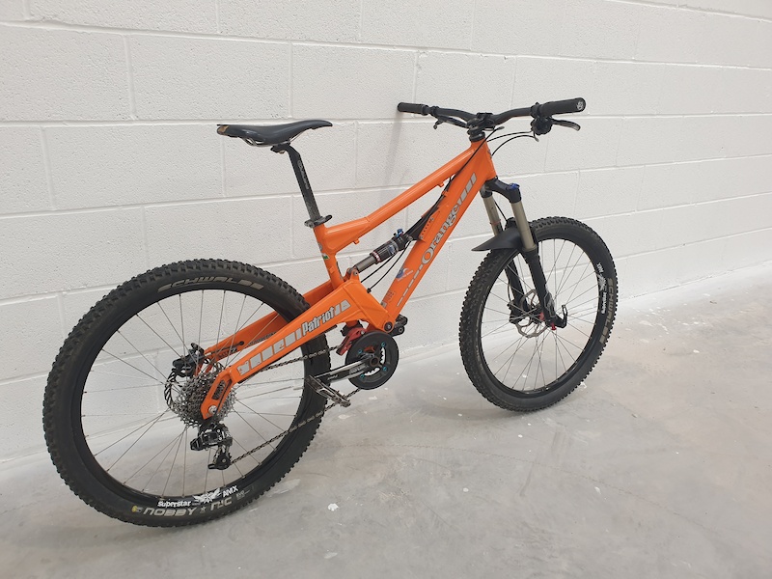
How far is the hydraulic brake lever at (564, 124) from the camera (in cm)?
139.7
